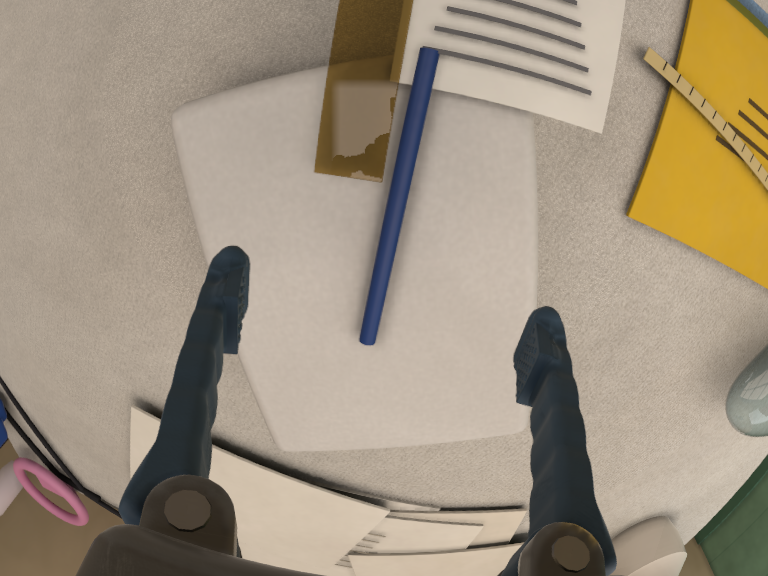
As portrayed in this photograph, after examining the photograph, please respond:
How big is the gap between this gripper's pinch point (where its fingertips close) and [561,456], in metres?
0.101

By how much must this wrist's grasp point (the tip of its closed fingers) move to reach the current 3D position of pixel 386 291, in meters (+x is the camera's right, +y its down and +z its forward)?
(0.000, -0.005, 0.173)

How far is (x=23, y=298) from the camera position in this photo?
55.1 cm

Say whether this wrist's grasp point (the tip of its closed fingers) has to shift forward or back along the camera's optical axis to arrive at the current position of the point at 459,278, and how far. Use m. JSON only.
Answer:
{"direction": "forward", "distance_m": 0.176}

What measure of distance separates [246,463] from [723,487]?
4.106 ft

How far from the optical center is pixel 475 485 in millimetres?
687

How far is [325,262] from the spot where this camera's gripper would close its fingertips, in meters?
0.185

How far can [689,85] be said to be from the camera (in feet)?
1.159

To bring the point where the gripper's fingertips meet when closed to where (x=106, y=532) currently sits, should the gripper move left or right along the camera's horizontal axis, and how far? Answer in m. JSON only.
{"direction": "left", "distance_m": 0.045}

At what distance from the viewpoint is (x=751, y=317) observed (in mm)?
515

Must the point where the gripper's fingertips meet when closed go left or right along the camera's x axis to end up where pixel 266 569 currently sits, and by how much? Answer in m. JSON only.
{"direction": "left", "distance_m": 0.019}

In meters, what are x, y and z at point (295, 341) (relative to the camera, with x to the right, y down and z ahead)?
(-0.088, 0.053, 0.388)

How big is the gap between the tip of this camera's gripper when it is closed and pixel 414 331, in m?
0.206

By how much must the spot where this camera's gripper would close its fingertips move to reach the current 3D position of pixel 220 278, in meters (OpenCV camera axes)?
(-0.066, -0.012, -0.030)

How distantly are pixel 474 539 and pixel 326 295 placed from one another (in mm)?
722

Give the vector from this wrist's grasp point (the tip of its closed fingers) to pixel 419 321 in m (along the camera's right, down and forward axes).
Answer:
(0.031, 0.023, 0.197)

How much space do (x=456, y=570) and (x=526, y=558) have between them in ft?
3.209

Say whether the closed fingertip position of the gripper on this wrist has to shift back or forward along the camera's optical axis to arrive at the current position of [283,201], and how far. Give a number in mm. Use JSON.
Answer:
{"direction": "forward", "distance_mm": 151}

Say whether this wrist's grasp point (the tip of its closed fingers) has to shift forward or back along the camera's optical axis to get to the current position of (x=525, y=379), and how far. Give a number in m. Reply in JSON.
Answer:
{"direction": "back", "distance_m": 0.030}

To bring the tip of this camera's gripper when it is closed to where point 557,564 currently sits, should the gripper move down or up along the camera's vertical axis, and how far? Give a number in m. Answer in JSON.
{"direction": "down", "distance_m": 0.047}
